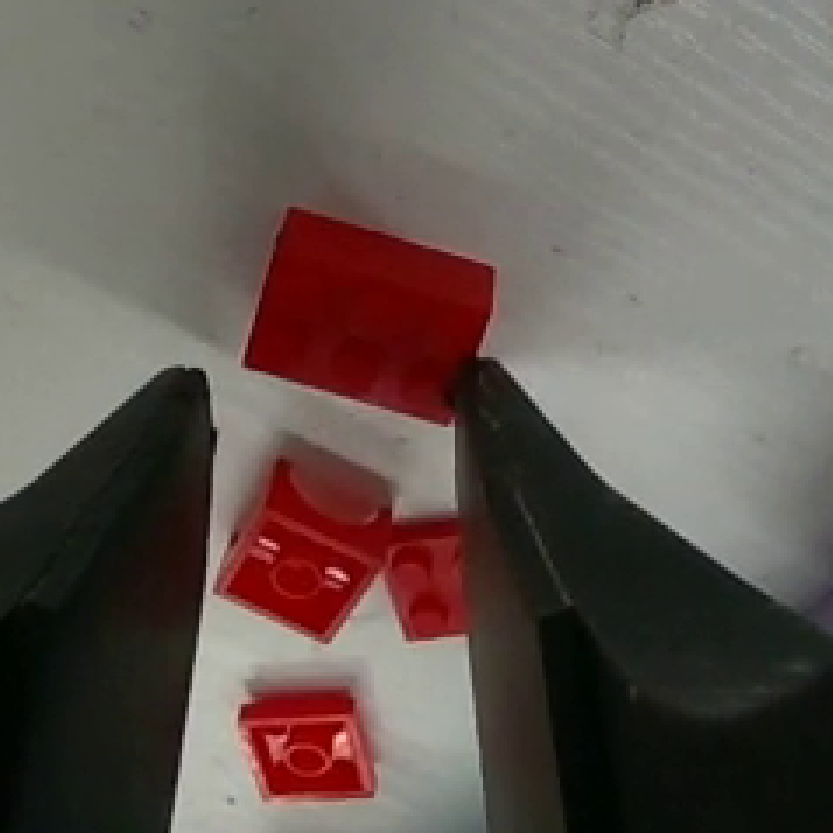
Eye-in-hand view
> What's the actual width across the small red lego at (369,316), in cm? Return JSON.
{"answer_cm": 2.4}
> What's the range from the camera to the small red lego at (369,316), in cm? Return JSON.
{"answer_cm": 14.8}
